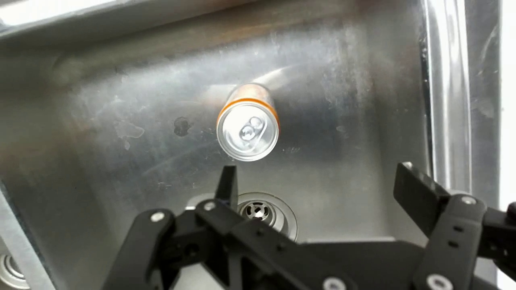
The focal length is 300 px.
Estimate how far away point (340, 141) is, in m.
0.355
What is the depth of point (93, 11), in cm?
20.1
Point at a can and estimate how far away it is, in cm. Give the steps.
Location: (248, 120)
Endpoints: (216, 132), (277, 114)
Apparent span = √((277 − 216)² + (132 − 114)²) = 64 px
Actual span ≈ 5.3 cm
Distance = focal length × actual span / apparent span = 300 × 5.3 / 64 = 24.8 cm
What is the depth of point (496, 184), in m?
0.246
